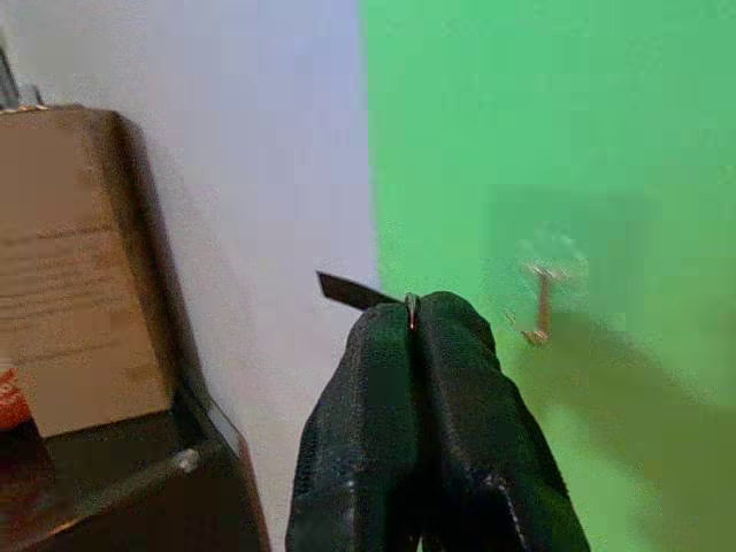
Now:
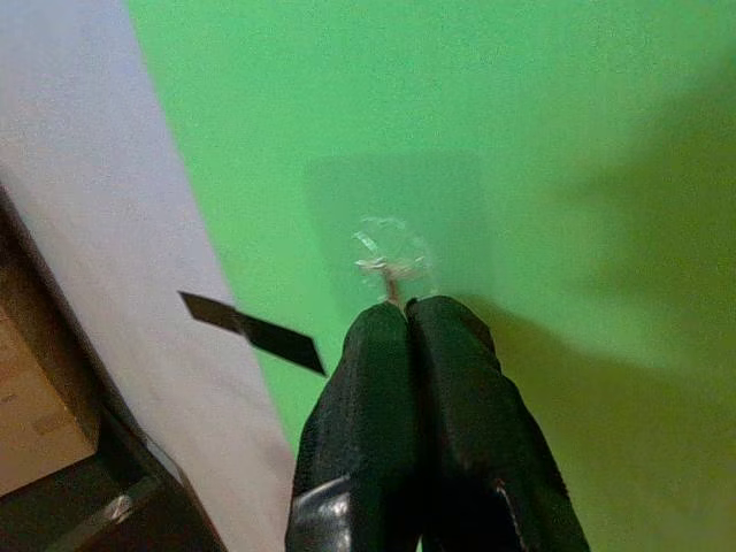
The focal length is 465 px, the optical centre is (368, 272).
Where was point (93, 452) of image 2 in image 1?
[168, 407]
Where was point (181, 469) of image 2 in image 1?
[242, 437]
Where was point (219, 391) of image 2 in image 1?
[324, 365]
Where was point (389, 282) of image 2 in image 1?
[543, 283]
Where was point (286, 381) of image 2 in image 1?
hidden
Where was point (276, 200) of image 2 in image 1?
[456, 209]
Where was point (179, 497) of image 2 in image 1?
[235, 467]
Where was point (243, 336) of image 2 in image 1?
hidden
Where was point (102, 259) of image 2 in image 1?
[241, 237]
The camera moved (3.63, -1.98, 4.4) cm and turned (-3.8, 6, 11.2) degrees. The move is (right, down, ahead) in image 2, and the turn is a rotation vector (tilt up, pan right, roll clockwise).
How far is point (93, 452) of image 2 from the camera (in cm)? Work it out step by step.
Same point in image 1: (168, 407)
Lens distortion: small
Corrected for the turn = (168, 407) rotated by (3.8, -6, -11.2) degrees = (141, 422)
Disparity in x = 141 - 93 = 48 px
Pixels from centre = 141 - 368 = -227 px
Depth = (focal length × move right - pixels from centre × move ahead) / disparity = (465 × 3.63 - (-227) × 4.4) / 48 = (1687.95 - (-998.8)) / 48 = 2686.75 / 48 = 56.0 cm
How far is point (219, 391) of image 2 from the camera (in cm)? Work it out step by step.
Same point in image 1: (324, 365)
Lens distortion: small
Corrected for the turn = (324, 365) rotated by (3.8, -6, -11.2) degrees = (291, 346)
Disparity in x = 291 - 219 = 72 px
Pixels from centre = 291 - 368 = -77 px
Depth = (focal length × move right - pixels from centre × move ahead) / disparity = (465 × 3.63 - (-77) × 4.4) / 72 = (1687.95 - (-338.8)) / 72 = 2026.75 / 72 = 28.1 cm
